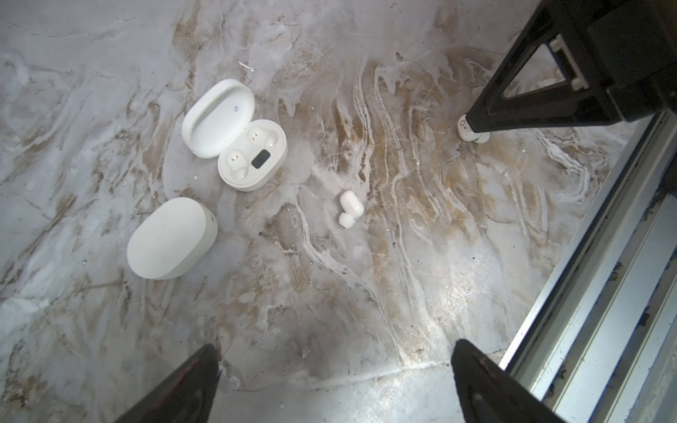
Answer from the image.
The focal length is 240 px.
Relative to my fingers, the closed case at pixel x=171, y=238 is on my left.
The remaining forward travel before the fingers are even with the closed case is 82 millimetres.
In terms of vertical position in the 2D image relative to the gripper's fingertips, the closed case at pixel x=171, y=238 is further up.
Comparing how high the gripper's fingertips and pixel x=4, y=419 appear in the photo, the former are higher.
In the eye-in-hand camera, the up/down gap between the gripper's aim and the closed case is 5 millimetres up.
